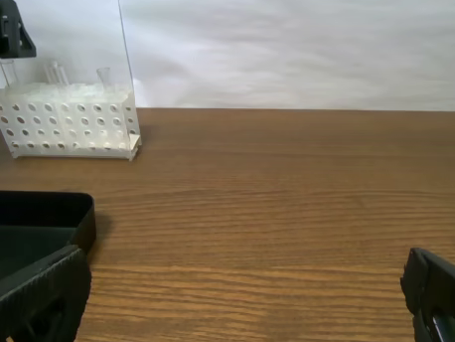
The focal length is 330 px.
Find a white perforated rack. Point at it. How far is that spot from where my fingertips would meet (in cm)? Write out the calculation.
Where the fingertips would meet: at (248, 263), depth ≈ 9.8 cm
White perforated rack: at (73, 119), depth ≈ 43.8 cm
Ahead = object depth - fingertip depth = 43.8 - 9.8 = 34.0 cm
Right of the fingertips ≈ -23.6 cm
Down from the fingertips ≈ -9.4 cm
Straight-line distance = √(ahead² + right² + down²) = √(34.0² + (-23.6)² + (-9.4)²) = 42.4 cm
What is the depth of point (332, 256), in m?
0.321
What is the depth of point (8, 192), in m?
0.323
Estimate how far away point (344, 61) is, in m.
0.580
